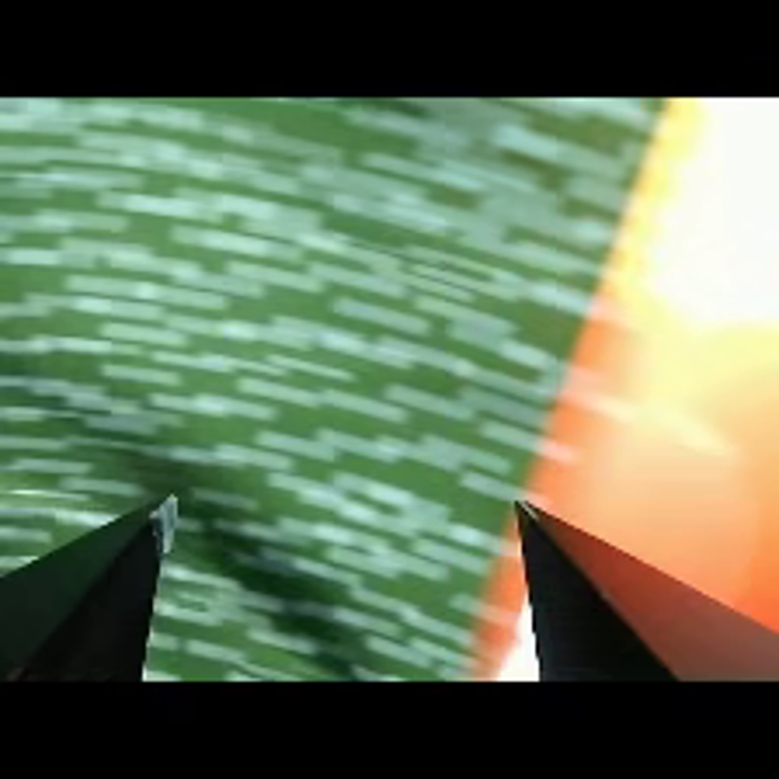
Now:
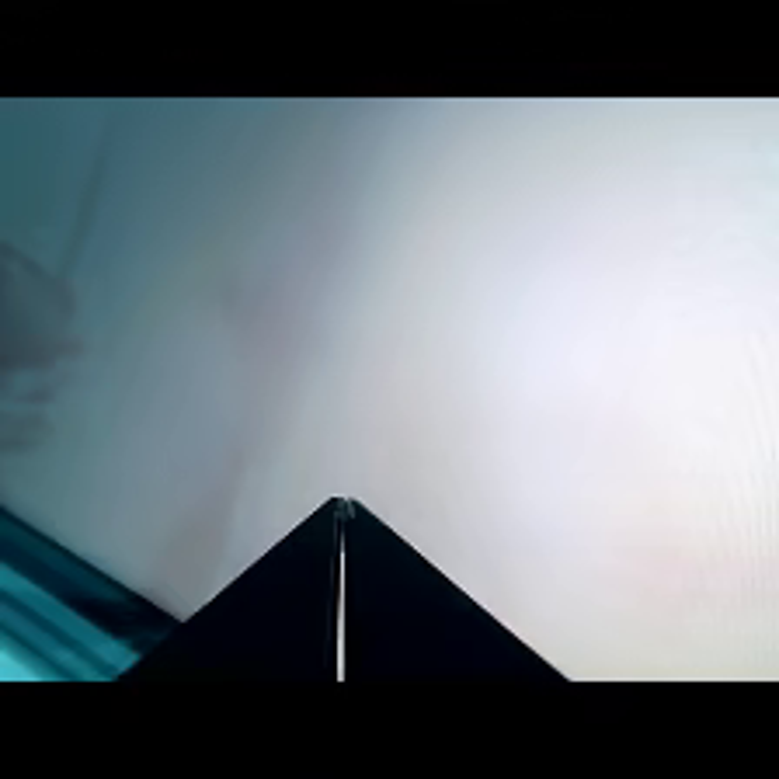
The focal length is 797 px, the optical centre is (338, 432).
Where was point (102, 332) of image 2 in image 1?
out of view
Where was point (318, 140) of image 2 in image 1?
out of view
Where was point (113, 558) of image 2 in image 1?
out of view
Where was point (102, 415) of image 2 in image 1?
out of view
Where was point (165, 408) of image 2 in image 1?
out of view
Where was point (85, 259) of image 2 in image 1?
out of view
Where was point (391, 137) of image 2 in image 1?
out of view
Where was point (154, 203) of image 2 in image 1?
out of view
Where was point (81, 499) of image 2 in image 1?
out of view
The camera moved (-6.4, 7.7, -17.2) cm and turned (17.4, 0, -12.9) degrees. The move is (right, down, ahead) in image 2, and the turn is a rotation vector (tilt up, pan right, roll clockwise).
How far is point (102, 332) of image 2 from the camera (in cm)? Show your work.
In image 1: out of view, so can't triangulate
Depth ≈ 50.4 cm
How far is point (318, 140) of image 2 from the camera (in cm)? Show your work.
In image 1: out of view, so can't triangulate
Depth ≈ 42.2 cm
